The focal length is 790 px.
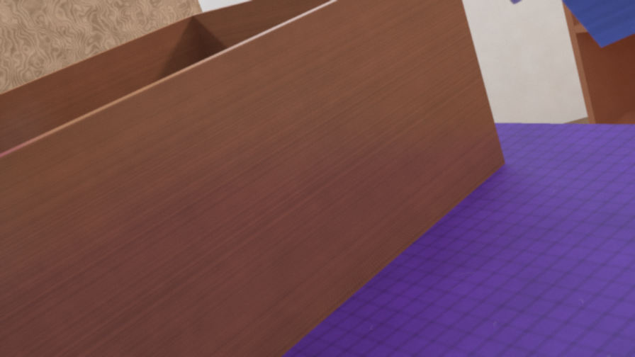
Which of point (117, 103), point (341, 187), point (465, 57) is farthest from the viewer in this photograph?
point (465, 57)

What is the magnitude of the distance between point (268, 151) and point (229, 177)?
0.041 m

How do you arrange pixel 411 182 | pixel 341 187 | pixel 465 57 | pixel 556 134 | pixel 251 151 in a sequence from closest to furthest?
pixel 251 151 → pixel 341 187 → pixel 411 182 → pixel 465 57 → pixel 556 134

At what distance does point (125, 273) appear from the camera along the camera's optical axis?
19.29 inches

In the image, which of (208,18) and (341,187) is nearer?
(341,187)

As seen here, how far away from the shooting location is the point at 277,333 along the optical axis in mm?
578

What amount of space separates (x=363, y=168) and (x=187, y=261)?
18.6 centimetres

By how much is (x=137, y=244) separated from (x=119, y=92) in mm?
467

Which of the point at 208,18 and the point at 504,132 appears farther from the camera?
the point at 208,18

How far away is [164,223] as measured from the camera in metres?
0.510

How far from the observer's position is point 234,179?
1.807ft

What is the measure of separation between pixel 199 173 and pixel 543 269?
25.9 cm

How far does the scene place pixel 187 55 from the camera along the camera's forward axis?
0.992 meters

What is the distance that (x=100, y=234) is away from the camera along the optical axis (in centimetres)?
47.8

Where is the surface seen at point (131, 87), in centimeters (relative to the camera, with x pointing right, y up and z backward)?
(-22.2, 10.8, -93.5)

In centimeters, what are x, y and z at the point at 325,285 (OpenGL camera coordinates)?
(0.6, -8.3, -61.4)

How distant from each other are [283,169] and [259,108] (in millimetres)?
50

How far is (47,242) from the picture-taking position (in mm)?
454

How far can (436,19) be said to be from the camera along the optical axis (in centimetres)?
71.5

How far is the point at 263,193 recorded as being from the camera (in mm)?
569

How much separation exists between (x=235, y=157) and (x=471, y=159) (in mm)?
288

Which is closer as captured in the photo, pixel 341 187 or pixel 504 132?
pixel 341 187

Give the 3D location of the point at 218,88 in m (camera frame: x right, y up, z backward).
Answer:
(-0.068, 0.062, -0.541)
